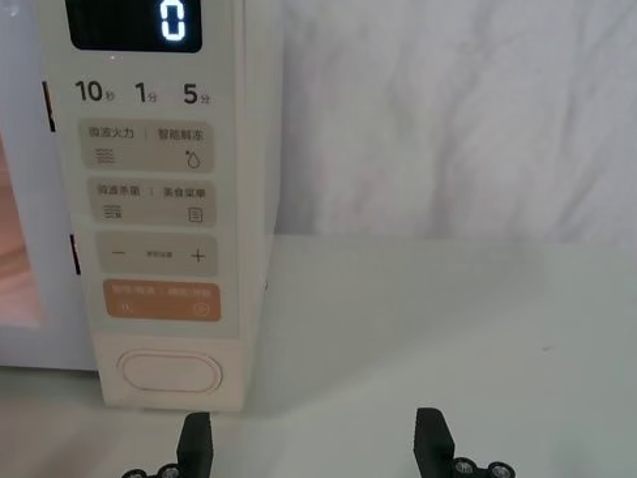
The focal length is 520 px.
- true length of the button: 57 millimetres
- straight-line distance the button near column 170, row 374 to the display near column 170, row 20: 178 millimetres
